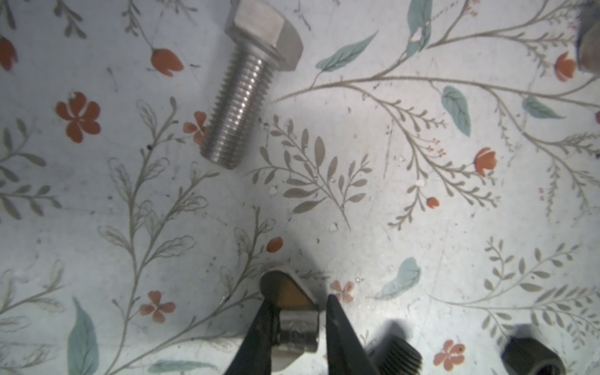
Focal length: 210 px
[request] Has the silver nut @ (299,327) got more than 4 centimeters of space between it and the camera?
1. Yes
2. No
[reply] 1
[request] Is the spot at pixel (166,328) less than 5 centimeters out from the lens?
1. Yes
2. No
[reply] 2
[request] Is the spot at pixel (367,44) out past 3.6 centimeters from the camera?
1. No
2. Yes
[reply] 2
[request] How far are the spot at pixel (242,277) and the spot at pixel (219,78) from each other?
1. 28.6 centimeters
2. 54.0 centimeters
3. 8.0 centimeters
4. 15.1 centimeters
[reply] 3
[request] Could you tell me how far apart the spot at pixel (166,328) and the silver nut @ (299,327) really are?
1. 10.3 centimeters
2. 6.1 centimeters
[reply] 2
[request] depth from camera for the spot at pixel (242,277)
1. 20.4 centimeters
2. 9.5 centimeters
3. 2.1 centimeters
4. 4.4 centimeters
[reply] 2
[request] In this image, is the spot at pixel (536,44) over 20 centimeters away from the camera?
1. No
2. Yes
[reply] 1
